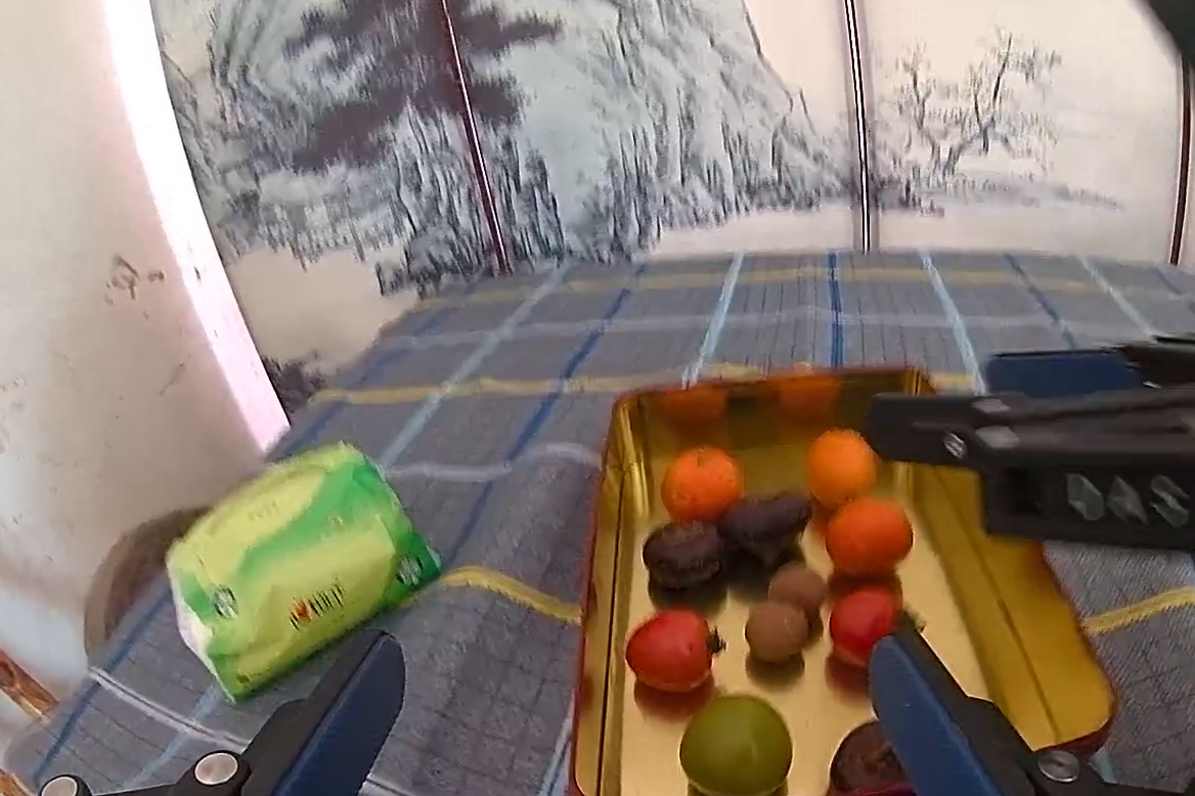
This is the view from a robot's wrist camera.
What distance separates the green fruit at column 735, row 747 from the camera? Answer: 0.185 m.
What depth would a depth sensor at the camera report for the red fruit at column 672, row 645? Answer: 0.227 m.
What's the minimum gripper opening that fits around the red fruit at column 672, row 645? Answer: 0.032 m.
